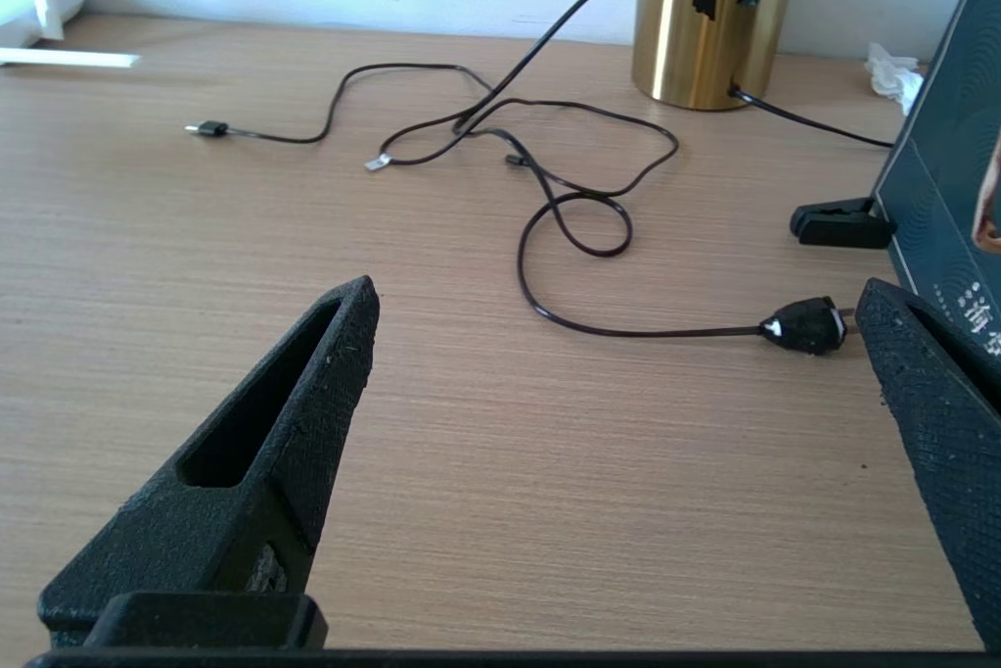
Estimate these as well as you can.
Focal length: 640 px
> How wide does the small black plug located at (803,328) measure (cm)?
Roughly 3.0cm
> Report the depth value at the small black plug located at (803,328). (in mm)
Roughly 354mm
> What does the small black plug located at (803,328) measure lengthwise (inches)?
Roughly 1.7in
